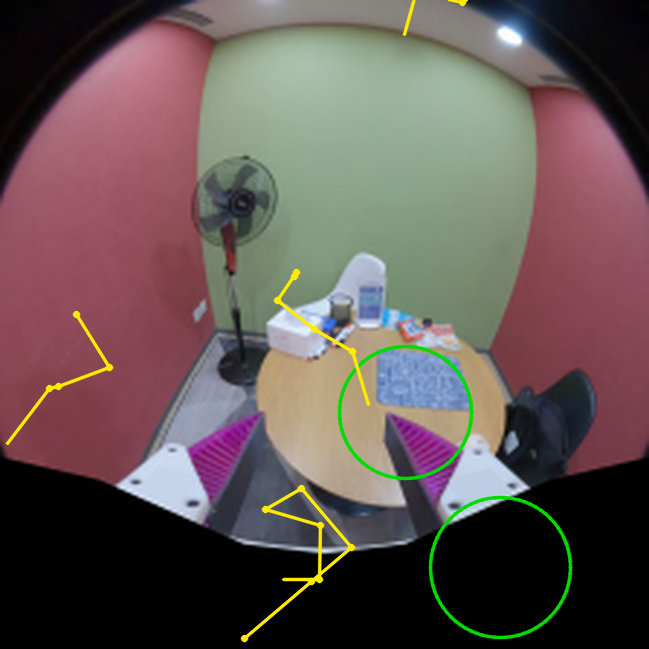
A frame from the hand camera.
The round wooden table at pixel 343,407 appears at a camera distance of 64.6 cm.
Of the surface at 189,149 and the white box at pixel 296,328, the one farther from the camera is the surface at 189,149.
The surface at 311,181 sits 136.4 cm from the camera.
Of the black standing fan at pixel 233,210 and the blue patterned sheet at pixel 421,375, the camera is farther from the black standing fan.
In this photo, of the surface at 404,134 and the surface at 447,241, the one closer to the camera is the surface at 404,134.
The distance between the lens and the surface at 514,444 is 61.8 cm.
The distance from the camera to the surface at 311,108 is 107.8 cm.
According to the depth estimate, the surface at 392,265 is 164.7 cm from the camera.
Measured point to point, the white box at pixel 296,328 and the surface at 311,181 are 105.8 cm apart.
